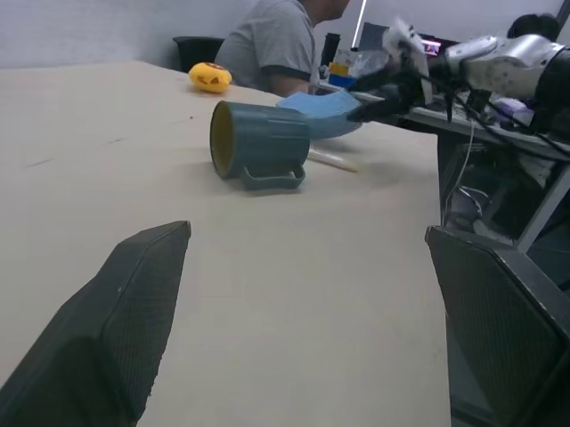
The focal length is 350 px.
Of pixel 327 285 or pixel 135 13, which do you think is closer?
pixel 327 285

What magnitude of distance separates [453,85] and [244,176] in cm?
32.1

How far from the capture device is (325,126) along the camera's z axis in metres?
0.513

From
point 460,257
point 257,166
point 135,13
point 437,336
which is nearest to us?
point 460,257

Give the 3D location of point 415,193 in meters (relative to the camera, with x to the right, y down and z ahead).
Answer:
(0.169, -0.028, 0.456)

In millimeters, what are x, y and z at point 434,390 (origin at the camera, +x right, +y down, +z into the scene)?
(87, 103, 204)

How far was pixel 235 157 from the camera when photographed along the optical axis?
0.358 metres

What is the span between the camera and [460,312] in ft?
0.276

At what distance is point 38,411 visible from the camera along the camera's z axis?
0.185 feet

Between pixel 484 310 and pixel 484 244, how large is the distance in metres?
0.014

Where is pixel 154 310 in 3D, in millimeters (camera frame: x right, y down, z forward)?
(-28, 20, 75)

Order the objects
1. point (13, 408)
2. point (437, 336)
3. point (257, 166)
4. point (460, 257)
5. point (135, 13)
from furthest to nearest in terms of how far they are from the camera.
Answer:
point (135, 13) → point (257, 166) → point (437, 336) → point (460, 257) → point (13, 408)

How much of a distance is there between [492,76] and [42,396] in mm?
522

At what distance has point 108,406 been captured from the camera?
0.063 metres

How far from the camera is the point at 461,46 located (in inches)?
18.08

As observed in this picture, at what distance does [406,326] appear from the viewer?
0.245m

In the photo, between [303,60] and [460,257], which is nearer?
[460,257]

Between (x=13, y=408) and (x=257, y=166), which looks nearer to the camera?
(x=13, y=408)

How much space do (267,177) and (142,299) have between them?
326 millimetres

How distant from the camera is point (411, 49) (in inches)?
17.61

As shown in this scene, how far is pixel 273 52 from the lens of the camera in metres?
0.960

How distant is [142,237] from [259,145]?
0.293 metres
